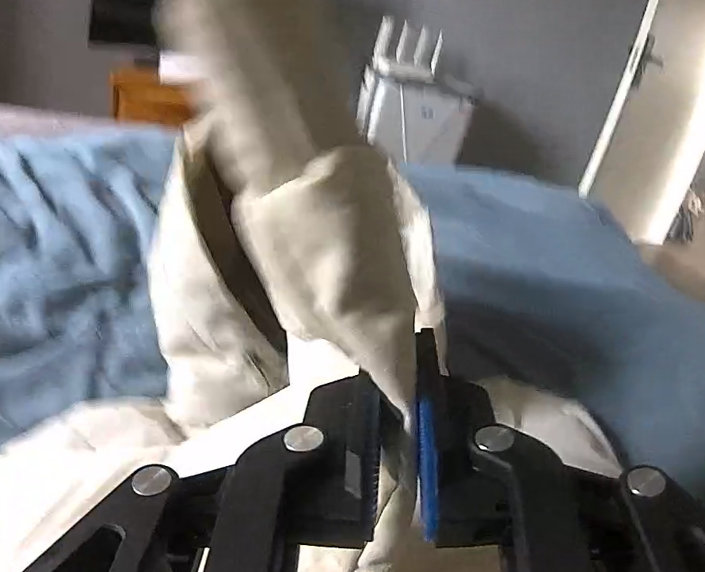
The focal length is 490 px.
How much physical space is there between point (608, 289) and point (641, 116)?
5.319ft

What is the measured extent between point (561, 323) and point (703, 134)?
2133 mm

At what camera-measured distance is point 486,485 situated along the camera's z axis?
77 millimetres

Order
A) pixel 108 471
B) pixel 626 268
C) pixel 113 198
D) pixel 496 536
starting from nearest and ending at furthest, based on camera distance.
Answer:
pixel 496 536, pixel 108 471, pixel 113 198, pixel 626 268

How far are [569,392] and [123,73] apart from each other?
140.0 centimetres

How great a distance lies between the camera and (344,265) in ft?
0.380

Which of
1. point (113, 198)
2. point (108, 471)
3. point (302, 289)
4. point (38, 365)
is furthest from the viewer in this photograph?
point (113, 198)

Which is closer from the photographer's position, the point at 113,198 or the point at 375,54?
the point at 113,198

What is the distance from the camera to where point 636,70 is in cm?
159.9

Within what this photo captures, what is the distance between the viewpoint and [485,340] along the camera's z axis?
579 mm

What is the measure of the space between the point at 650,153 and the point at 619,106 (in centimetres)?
35.5

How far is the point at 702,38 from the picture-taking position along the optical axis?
158.2cm

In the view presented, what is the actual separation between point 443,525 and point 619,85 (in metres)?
2.253

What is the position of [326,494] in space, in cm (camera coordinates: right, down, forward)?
(-0.5, 3.5, 7.7)

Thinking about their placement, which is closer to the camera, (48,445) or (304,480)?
(304,480)

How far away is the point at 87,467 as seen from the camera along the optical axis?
31.1 cm

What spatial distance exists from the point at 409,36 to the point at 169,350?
155.6cm

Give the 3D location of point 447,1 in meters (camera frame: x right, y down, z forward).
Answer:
(0.336, -1.033, 1.530)

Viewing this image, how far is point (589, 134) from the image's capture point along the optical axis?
193.6cm

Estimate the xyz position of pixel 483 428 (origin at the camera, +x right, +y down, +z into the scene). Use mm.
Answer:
(24, 27, 85)

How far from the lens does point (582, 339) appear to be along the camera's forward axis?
23.55 inches

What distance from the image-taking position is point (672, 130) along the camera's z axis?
1851 mm
